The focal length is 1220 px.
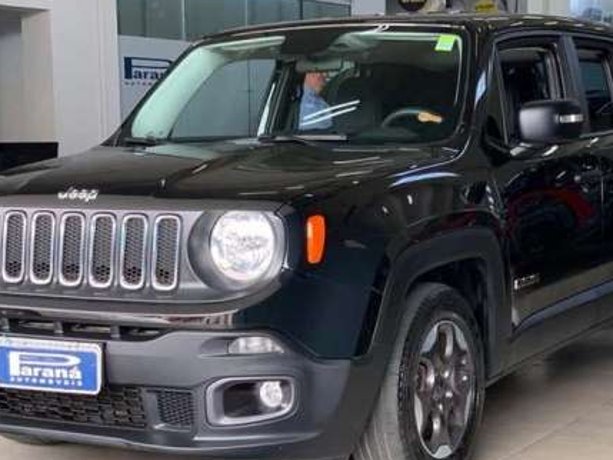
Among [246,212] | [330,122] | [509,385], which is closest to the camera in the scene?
[246,212]

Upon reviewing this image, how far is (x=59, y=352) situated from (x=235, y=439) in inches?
24.4

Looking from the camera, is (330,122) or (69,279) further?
(330,122)

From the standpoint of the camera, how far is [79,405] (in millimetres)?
3925

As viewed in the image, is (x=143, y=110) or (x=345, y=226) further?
(x=143, y=110)

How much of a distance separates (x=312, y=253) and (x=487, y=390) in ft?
8.04

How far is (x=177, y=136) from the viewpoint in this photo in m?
4.98

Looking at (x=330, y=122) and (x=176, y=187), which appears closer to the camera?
(x=176, y=187)

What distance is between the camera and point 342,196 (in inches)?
149

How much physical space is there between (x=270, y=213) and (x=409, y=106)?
3.72 feet

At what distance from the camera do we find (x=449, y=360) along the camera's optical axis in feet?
13.9

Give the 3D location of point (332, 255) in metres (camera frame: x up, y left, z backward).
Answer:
(-0.08, -0.08, -3.70)

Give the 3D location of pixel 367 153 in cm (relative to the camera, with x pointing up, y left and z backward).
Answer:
(27, -21, -425)

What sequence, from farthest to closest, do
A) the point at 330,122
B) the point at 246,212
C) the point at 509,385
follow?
the point at 509,385
the point at 330,122
the point at 246,212

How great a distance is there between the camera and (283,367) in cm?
364

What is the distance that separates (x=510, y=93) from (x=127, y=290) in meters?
1.86

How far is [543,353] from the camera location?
4.91 m

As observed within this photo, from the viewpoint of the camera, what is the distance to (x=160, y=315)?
368 cm

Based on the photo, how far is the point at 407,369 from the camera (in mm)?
3974

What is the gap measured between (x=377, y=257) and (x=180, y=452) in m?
0.86

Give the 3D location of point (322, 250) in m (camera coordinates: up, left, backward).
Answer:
(-0.06, -0.05, -3.68)

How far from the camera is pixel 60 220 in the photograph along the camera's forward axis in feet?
12.9

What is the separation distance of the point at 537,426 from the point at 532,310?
2.41 ft
